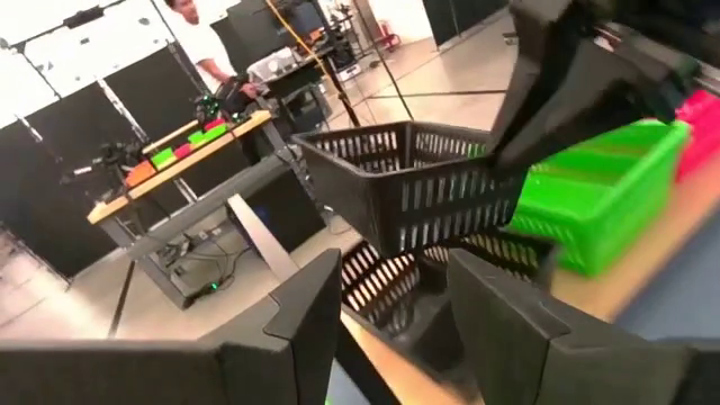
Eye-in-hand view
**Starting at the middle of the photo, does the path to the red basket at x=699, y=111 head towards or away from the left border?**
away from

**Suppose the red basket at x=699, y=111 gets flicked horizontally so it leaves the picture as soon as possible. Does it go left or right?**
right

**Dragging the green basket at x=611, y=172 to the left in the image: toward the centre or away from the centre?**
toward the centre

